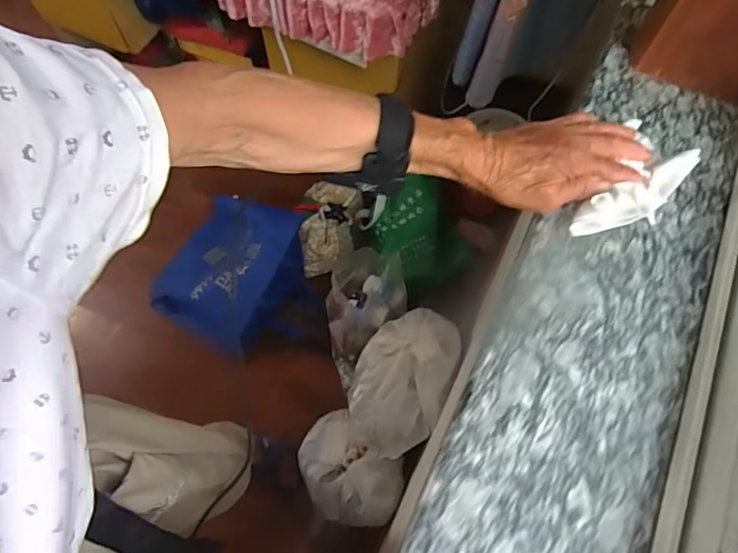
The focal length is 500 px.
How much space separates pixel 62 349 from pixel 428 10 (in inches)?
32.63

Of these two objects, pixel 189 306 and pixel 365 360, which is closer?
pixel 365 360

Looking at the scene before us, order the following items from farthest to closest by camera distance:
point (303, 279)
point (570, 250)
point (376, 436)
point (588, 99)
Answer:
point (303, 279), point (376, 436), point (588, 99), point (570, 250)

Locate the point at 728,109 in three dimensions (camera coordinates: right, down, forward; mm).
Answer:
(324, -150, 449)

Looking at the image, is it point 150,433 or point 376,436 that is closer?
point 150,433

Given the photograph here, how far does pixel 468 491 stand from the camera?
32.5 centimetres

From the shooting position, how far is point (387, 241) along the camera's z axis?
124.4 centimetres

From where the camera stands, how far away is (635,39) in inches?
18.69

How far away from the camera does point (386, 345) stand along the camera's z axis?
1.04m

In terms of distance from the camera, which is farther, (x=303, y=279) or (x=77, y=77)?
(x=303, y=279)

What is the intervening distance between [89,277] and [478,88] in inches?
28.72

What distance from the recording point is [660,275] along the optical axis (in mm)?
386

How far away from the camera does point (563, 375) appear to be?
1.161 feet

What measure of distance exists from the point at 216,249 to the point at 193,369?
32.1cm

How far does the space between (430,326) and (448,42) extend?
62.2cm

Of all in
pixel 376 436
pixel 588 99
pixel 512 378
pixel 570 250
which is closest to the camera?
pixel 512 378

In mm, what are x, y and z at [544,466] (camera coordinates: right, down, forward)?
(116, 125, 330)

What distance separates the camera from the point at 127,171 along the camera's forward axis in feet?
0.83

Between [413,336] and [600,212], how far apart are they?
0.66 meters

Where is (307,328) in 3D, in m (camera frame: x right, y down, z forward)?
(-0.151, 0.129, 1.240)

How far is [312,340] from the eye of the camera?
125.5cm

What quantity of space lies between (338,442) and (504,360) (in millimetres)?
773

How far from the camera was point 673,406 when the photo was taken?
1.129 ft
